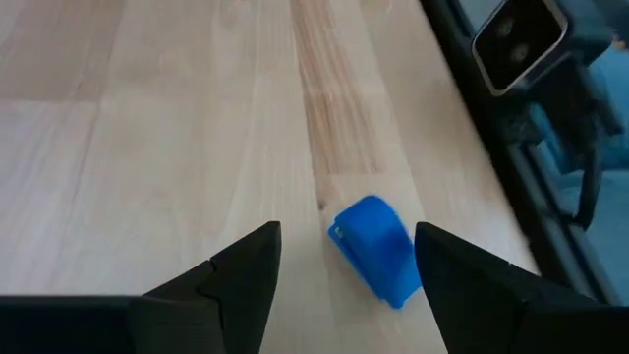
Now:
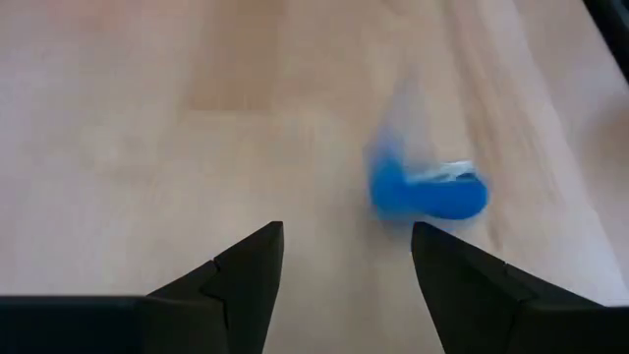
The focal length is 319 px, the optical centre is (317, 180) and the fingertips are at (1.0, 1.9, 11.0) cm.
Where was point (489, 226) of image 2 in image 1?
[319, 195]
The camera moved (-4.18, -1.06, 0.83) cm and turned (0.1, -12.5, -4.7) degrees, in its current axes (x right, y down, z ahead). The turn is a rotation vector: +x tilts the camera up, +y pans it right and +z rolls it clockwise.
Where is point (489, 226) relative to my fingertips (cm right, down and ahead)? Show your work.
Same point in image 1: (319, 195)
Lens distortion: small
With the camera's turn undone = (319, 195) rotated by (-0.1, 12.5, 4.7) degrees = (388, 199)
Disparity in x = 388 - 489 = -101 px
Pixels from centre = 388 - 317 = 71 px
Depth = (focal length · move right - pixels from centre · move ahead) / disparity = (319 · (-4.18) - 71 · 0.83) / (-101) = (-1333.42 - 58.93) / (-101) = -1392.35 / (-101) = 13.8 cm
Right of the camera = (x - centre x) · depth / focal length = (489 - 317) · 13.8 / 319 = 7.4 cm
Down from the camera = (y - centre y) · depth / focal length = (226 - 180) · 13.8 / 319 = 2.0 cm
Offset = (right, down, depth) - fingertips = (7.4, 2.0, 13.8) - (1.0, 1.9, 11.0) = (6.4, 0.1, 2.8) cm
Between the fingers? no
